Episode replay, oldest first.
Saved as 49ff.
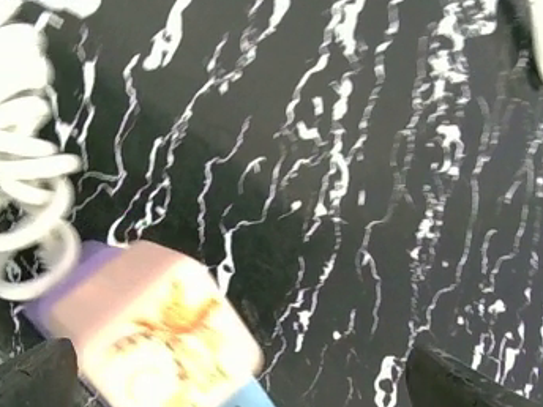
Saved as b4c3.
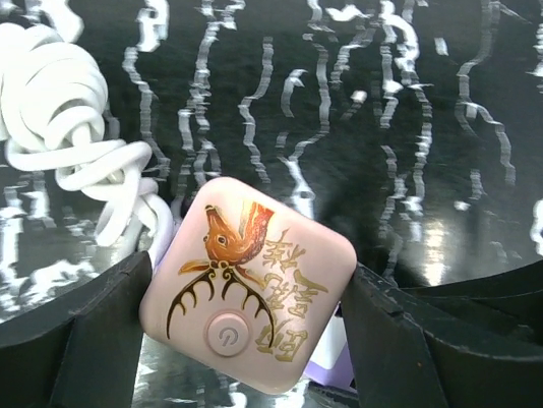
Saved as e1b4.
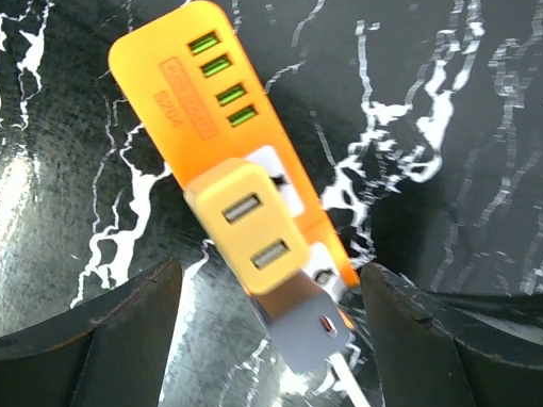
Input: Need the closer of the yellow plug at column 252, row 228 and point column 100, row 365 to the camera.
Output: point column 100, row 365
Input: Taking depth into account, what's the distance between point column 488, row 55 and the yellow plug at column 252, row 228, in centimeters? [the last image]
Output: 18.5
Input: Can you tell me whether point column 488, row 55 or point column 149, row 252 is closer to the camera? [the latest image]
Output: point column 149, row 252
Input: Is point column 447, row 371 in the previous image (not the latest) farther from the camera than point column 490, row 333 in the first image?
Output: No.
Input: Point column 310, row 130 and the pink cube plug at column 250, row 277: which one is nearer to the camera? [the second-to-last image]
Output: pink cube plug at column 250, row 277
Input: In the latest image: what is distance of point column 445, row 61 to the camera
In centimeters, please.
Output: 22.6
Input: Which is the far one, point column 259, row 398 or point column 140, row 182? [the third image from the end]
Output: point column 140, row 182
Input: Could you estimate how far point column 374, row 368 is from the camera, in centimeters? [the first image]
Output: 42.2
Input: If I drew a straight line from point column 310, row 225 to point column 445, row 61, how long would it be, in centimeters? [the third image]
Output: 12.3
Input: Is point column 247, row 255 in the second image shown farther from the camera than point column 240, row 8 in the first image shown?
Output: No.
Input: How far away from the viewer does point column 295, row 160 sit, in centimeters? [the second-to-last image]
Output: 22.8
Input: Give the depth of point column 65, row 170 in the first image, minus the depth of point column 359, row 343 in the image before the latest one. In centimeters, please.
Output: 15.7
